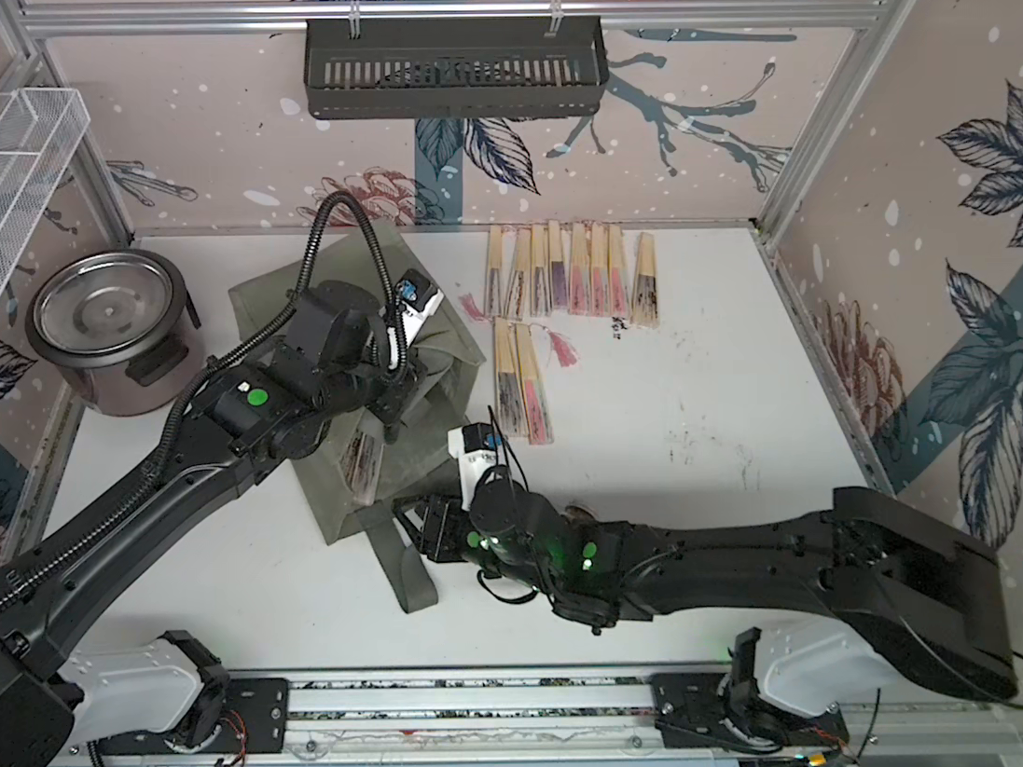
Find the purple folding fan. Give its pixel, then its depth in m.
(556, 253), 1.188 m
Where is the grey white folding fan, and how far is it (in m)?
(646, 280), 1.148 m
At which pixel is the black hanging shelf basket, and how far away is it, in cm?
(353, 67), 95.6 cm
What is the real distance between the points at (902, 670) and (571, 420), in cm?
55.8
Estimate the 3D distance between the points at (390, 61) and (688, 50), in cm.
45.2
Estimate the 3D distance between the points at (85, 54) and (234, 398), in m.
0.745
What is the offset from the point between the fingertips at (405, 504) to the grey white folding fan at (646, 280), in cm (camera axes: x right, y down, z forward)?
40.6, -26.8, 34.8
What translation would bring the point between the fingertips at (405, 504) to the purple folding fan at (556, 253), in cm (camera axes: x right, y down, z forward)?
26.2, -31.6, 38.8
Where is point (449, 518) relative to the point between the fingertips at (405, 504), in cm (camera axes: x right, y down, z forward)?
4.6, -1.7, -9.8
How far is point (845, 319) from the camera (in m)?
1.056
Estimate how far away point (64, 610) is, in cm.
41.4
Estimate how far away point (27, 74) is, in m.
0.953
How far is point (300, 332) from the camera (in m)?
0.555
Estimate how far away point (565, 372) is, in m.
1.038
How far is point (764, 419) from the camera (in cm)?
97.8
